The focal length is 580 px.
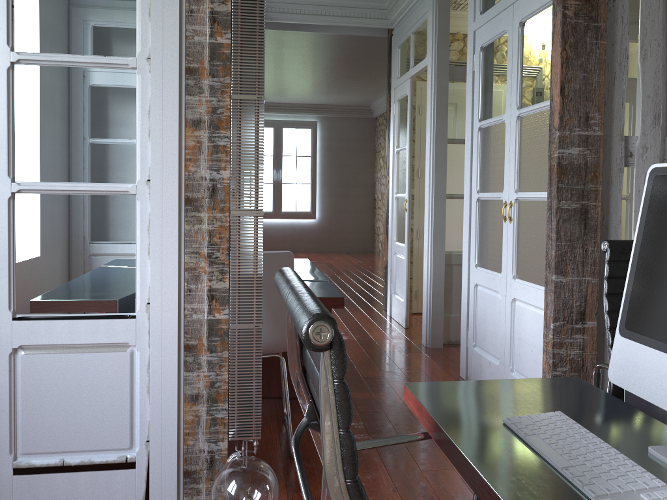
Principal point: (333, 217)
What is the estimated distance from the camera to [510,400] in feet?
3.91

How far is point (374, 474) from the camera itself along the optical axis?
2.39 m

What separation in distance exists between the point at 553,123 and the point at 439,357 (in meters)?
2.45

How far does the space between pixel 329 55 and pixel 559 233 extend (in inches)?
233

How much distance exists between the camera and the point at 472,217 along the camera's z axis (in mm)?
3572

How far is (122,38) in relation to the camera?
1970mm

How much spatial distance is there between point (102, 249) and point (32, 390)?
1.75ft

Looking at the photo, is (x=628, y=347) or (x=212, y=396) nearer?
(x=628, y=347)

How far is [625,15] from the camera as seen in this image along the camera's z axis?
215 cm

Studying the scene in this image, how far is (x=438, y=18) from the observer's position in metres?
4.33

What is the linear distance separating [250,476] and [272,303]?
0.78 meters

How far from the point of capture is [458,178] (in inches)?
178

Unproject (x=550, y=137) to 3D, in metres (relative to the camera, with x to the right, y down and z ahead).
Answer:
(0.80, -0.30, 2.14)

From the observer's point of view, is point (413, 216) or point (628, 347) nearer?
point (628, 347)

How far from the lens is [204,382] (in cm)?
202

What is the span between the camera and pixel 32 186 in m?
1.93

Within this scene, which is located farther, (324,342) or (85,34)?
(85,34)

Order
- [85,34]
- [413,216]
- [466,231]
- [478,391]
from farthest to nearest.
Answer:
[413,216] → [466,231] → [85,34] → [478,391]

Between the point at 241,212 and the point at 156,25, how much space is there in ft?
2.29

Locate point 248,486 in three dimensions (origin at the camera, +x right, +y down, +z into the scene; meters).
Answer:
(-0.26, 0.83, 1.79)

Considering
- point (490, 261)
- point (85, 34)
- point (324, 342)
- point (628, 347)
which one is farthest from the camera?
point (490, 261)

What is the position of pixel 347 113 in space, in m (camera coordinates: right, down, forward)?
(0.29, -2.13, 11.77)

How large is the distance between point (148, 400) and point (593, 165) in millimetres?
1803
